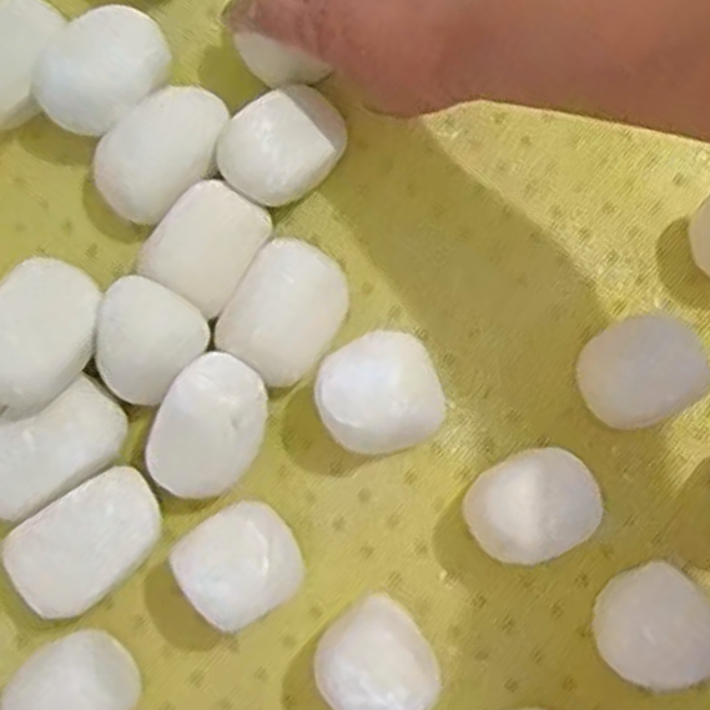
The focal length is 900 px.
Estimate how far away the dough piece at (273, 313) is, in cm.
46.9
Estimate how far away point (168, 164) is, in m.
0.465
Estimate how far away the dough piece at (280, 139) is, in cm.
48.0
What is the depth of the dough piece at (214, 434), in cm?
45.1
